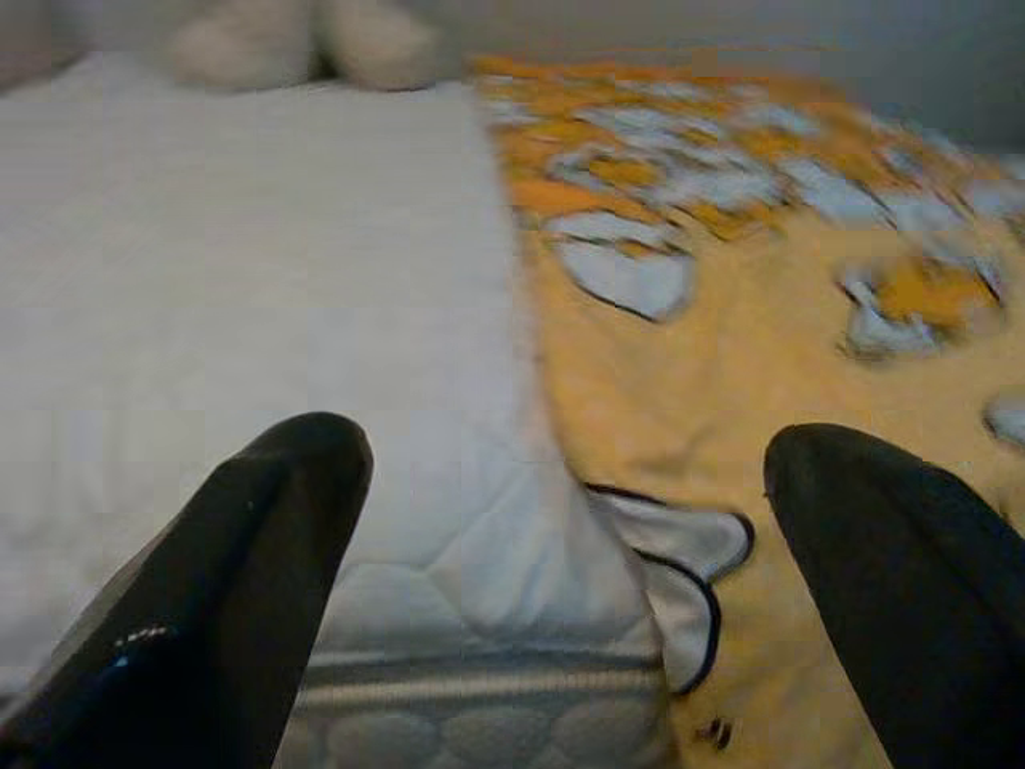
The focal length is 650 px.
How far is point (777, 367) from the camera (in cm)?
45.7
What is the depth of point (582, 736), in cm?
40.2
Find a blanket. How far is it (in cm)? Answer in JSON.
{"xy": [759, 255], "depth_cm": 60.8}
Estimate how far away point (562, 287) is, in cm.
50.4
